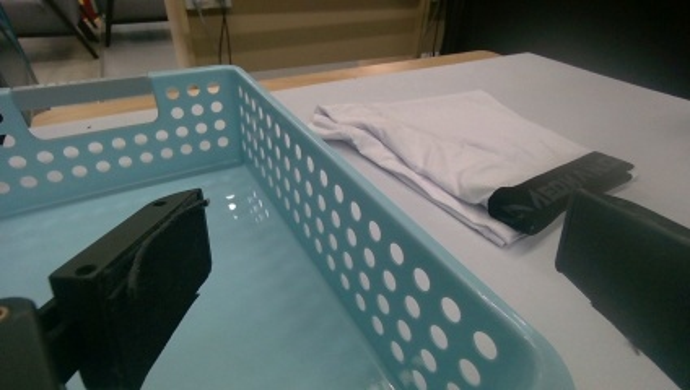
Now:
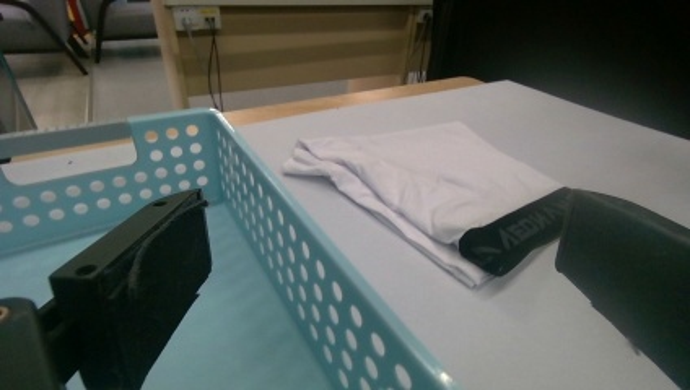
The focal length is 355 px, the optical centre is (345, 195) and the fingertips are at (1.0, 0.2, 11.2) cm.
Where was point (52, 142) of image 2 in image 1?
[73, 95]
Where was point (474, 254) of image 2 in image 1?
[505, 212]
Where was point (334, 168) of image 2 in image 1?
[355, 132]
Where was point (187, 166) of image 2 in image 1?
[208, 126]
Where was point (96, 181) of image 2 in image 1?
[118, 138]
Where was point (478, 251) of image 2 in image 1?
[509, 209]
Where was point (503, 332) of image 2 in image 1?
[537, 289]
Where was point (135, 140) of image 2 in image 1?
[157, 96]
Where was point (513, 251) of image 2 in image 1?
[544, 210]
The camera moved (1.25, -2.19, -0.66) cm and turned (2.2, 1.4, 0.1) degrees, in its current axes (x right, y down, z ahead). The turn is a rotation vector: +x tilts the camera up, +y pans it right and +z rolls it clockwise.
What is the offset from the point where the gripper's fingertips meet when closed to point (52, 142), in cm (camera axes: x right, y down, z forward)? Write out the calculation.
Same point in image 1: (73, 95)
Lens distortion: small
With the camera's turn undone = (73, 95) rotated by (-2.2, -1.4, -0.1) degrees = (62, 108)
Disparity in y = 108 - 142 = -34 px
Pixels from centre = 108 - 195 = -87 px
Depth = (focal length * move down - pixels from centre * move ahead) / disparity = (355 * (-2.19) - (-87) * (-0.66)) / (-34) = (-777.45 - 57.42) / (-34) = -834.87 / (-34) = 24.6 cm
Right of the camera ≈ -20.6 cm
Down from the camera ≈ -3.7 cm
From the fingertips = (right, down, depth) - fingertips = (-20.6, -3.7, 24.6) - (1.0, 0.2, 11.2) = (-21.6, -3.9, 13.4) cm
Is that point where the fingertips would close? no
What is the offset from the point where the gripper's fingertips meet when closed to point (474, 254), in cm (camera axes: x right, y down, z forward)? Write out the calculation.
Same point in image 1: (505, 212)
Lens distortion: small
With the camera's turn undone = (505, 212) rotated by (-2.2, -1.4, -0.1) degrees = (495, 225)
Disparity in y = 225 - 254 = -29 px
Pixels from centre = 225 - 195 = 30 px
Depth = (focal length * move down - pixels from centre * move ahead) / disparity = (355 * (-2.19) - 30 * (-0.66)) / (-29) = (-777.45 - (-19.8)) / (-29) = -757.65 / (-29) = 26.1 cm
Right of the camera = (x - centre x) * depth / focal length = (474 - 345) * 26.1 / 355 = 9.5 cm
Down from the camera = (y - centre y) * depth / focal length = (254 - 195) * 26.1 / 355 = 4.3 cm
From the fingertips = (right, down, depth) - fingertips = (9.5, 4.3, 26.1) - (1.0, 0.2, 11.2) = (8.5, 4.1, 14.9) cm
Is that point where the fingertips would close? no
